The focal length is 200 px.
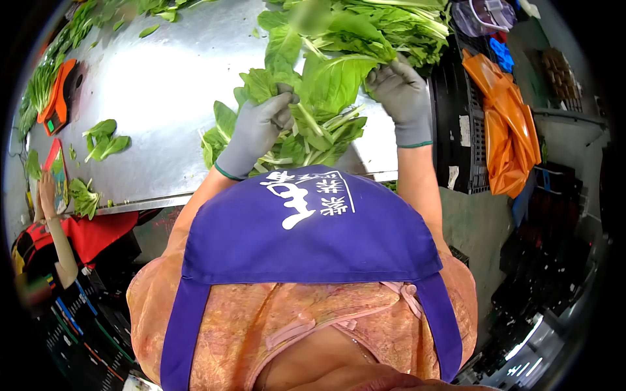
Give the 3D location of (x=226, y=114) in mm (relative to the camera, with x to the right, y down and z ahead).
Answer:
(-184, -175, 391)

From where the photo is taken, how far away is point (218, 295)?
0.145 meters

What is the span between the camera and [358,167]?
484mm

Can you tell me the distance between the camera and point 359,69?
8.33 inches

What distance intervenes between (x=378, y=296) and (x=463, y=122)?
460 millimetres

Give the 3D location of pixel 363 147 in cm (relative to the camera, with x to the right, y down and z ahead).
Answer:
(13.2, -11.4, 47.4)

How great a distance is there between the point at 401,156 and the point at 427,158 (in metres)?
0.046

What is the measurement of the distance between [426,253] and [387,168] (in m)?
0.363

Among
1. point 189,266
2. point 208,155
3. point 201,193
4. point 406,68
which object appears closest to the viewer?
point 189,266

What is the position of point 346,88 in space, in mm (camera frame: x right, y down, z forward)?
(42, -123, 209)

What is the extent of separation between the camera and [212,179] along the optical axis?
0.984 ft

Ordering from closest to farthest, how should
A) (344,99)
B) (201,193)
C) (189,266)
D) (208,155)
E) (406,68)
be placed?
(189,266) → (344,99) → (406,68) → (201,193) → (208,155)

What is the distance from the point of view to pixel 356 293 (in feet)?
0.452

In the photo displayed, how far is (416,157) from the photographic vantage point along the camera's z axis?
299 mm

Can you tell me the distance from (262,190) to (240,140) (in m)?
0.103

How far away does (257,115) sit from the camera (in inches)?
10.59

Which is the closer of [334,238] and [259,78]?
[334,238]

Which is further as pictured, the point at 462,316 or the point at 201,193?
the point at 201,193

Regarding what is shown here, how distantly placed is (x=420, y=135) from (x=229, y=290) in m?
0.340

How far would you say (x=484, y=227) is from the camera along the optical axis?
1.934 meters

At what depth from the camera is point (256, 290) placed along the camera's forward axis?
0.142m

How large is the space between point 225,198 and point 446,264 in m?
0.275

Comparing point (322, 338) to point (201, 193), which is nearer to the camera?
point (322, 338)
